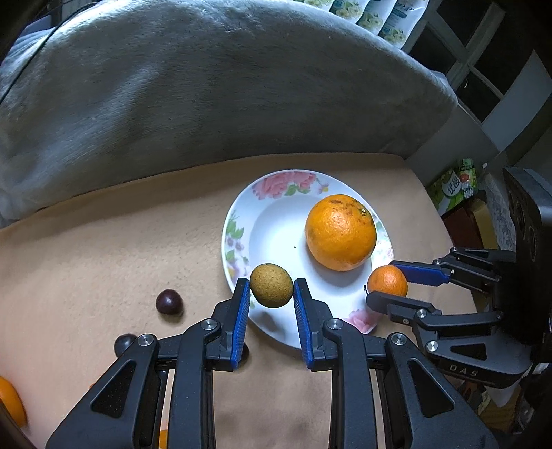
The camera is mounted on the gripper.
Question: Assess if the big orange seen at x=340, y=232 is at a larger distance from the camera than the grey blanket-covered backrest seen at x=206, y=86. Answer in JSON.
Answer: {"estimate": true}

